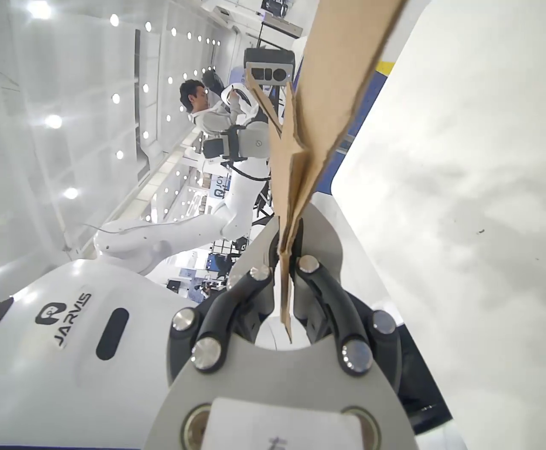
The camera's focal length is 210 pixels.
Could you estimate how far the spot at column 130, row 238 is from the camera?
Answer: Close to 45 centimeters.
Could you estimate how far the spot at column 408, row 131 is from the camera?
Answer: Close to 47 centimeters.
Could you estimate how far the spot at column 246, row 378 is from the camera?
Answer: Close to 5 centimeters.
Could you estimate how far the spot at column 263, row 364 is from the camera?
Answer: Close to 6 centimeters.
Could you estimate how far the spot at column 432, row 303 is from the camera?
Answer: Close to 34 centimeters.
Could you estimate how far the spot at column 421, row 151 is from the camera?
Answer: Close to 42 centimeters.
